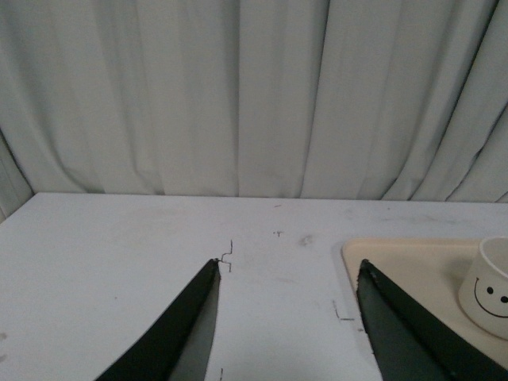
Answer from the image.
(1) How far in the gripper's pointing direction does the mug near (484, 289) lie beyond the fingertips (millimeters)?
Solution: 178
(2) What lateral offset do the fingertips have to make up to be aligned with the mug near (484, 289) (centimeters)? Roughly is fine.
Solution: right: 25
